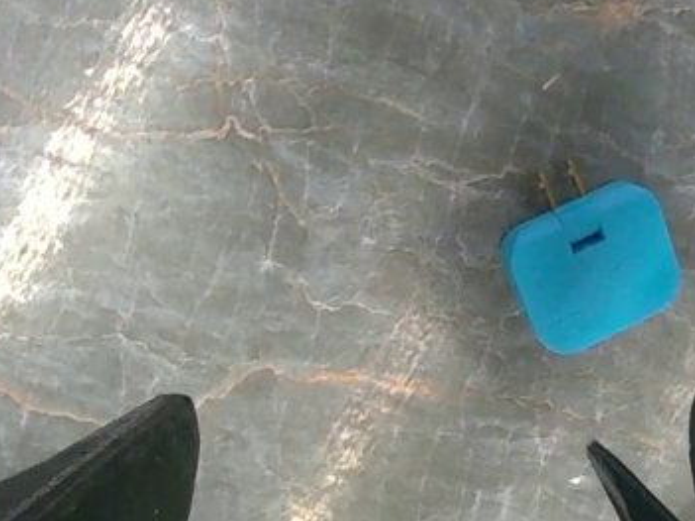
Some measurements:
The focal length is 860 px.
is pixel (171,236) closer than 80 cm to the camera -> yes
